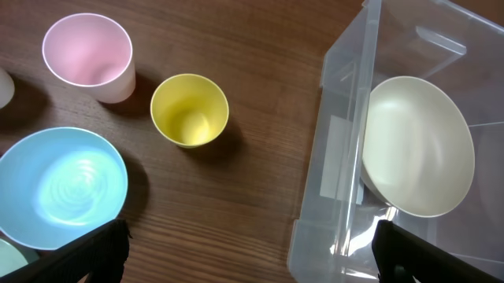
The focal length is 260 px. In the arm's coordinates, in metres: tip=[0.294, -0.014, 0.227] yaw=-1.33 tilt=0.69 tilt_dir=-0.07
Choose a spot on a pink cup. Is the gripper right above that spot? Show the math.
Pink cup: at (87, 45)
Spot straight below the gripper: (204, 204)
Error right in the image ~ -0.139 m
Error up in the image ~ 0.172 m
Image right, in the arm's axes = (cos(yaw), sin(yaw)) = (cos(-1.33), sin(-1.33)) = (0.238, -0.971)
Image up, in the arm's axes = (-sin(yaw), cos(yaw)) = (0.971, 0.238)
Move = error right * image right + error up * image up = -0.139 * (0.238, -0.971) + 0.172 * (0.971, 0.238) = (0.134, 0.176) m
New position = tip + move = (0.294, -0.014) + (0.134, 0.176) = (0.428, 0.162) m
Distance to move = sqrt(0.134**2 + 0.176**2) = 0.221 m
Lined up (within 0.02 m)? 0.221 >= 0.02, so no
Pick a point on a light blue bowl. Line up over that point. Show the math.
Light blue bowl: at (64, 175)
Spot straight below the gripper: (204, 204)
Error right in the image ~ -0.159 m
Error up in the image ~ 0.032 m
Image right, in the arm's axes = (cos(yaw), sin(yaw)) = (cos(-1.33), sin(-1.33)) = (0.238, -0.971)
Image up, in the arm's axes = (-sin(yaw), cos(yaw)) = (0.971, 0.238)
Move = error right * image right + error up * image up = -0.159 * (0.238, -0.971) + 0.032 * (0.971, 0.238) = (-0.007, 0.162) m
New position = tip + move = (0.294, -0.014) + (-0.007, 0.162) = (0.287, 0.148) m
Distance to move = sqrt((-0.007)**2 + 0.162**2) = 0.162 m
Already lined up (within 0.02 m)? 0.162 >= 0.02, so no
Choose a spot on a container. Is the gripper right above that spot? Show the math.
Container: at (420, 38)
Spot straight below the gripper: (204, 204)
Error right in the image ~ 0.238 m
Error up in the image ~ 0.197 m
Image right, in the arm's axes = (cos(yaw), sin(yaw)) = (cos(-1.33), sin(-1.33)) = (0.238, -0.971)
Image up, in the arm's axes = (-sin(yaw), cos(yaw)) = (0.971, 0.238)
Move = error right * image right + error up * image up = 0.238 * (0.238, -0.971) + 0.197 * (0.971, 0.238) = (0.248, -0.184) m
New position = tip + move = (0.294, -0.014) + (0.248, -0.184) = (0.542, -0.198) m
Distance to move = sqrt(0.248**2 + (-0.184)**2) = 0.309 m
Lined up (within 0.02 m)? 0.309 >= 0.02, so no
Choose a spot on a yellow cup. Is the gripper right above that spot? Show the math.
Yellow cup: at (190, 107)
Spot straight below the gripper: (204, 204)
Error right in the image ~ -0.025 m
Error up in the image ~ 0.121 m
Image right, in the arm's axes = (cos(yaw), sin(yaw)) = (cos(-1.33), sin(-1.33)) = (0.238, -0.971)
Image up, in the arm's axes = (-sin(yaw), cos(yaw)) = (0.971, 0.238)
Move = error right * image right + error up * image up = -0.025 * (0.238, -0.971) + 0.121 * (0.971, 0.238) = (0.112, 0.053) m
New position = tip + move = (0.294, -0.014) + (0.112, 0.053) = (0.406, 0.039) m
Distance to move = sqrt(0.112**2 + 0.053**2) = 0.124 m
Lined up (within 0.02 m)? 0.124 >= 0.02, so no
